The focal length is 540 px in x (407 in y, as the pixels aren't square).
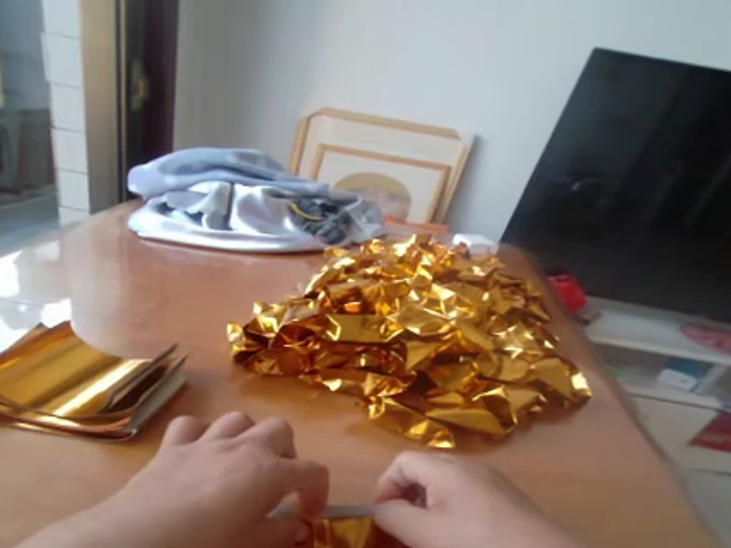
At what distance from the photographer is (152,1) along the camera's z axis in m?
1.254

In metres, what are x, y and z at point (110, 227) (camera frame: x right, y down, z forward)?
(-0.721, -0.168, 1.539)

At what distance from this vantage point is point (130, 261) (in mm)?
1565

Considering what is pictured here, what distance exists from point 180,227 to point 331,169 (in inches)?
31.64

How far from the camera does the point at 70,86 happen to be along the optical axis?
137.9cm

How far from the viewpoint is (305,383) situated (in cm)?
50.9

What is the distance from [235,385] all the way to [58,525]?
1.070ft

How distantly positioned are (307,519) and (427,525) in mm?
88

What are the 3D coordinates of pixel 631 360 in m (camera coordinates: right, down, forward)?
(0.789, 0.348, 1.635)

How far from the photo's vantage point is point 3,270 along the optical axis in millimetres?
3659

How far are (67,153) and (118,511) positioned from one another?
152.7 centimetres

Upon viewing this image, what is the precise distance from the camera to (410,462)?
0.333m

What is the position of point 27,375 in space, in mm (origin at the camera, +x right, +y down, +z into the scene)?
(-267, 106, 406)

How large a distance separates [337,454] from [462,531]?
0.638ft

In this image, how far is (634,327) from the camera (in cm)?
148.6

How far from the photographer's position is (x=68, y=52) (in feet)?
4.383

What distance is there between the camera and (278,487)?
0.898 ft
